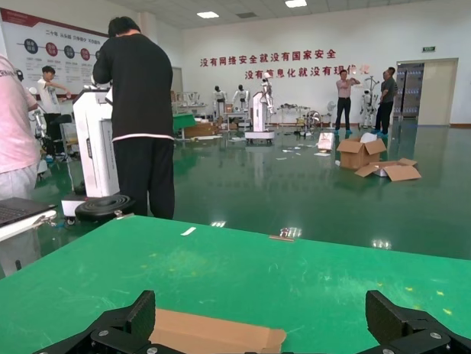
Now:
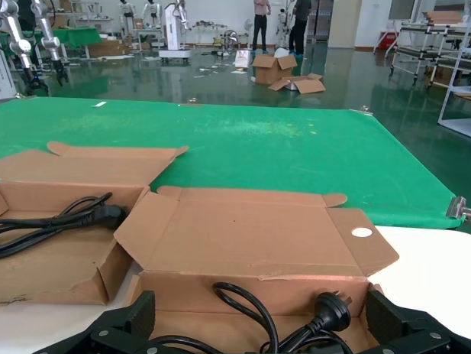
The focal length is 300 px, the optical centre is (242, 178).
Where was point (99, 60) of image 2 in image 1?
[192, 140]
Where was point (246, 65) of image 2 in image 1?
[330, 147]
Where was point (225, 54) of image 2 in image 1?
[308, 134]
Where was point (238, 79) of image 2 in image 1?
[321, 162]
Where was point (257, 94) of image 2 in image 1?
[342, 178]
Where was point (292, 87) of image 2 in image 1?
[382, 173]
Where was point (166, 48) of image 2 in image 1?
[251, 129]
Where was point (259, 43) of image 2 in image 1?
[343, 123]
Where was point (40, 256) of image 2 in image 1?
out of view
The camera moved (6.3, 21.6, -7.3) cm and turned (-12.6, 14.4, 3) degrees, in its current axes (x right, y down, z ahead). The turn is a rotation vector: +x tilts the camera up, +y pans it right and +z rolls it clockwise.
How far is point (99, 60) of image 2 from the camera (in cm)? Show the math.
In image 1: (192, 140)
Lens distortion: small
With the camera's turn undone = (192, 140) rotated by (12.6, -14.4, -3) degrees = (99, 69)
Disparity in y = 69 − 60 = 9 px, too small to triangulate
Depth ≈ 578.0 cm
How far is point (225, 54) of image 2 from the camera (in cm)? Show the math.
In image 1: (308, 134)
Lens distortion: small
With the camera's turn undone = (308, 134) rotated by (12.6, -14.4, -3) degrees = (229, 63)
Disparity in y = 63 − 54 = 9 px, too small to triangulate
Depth ≈ 631.1 cm
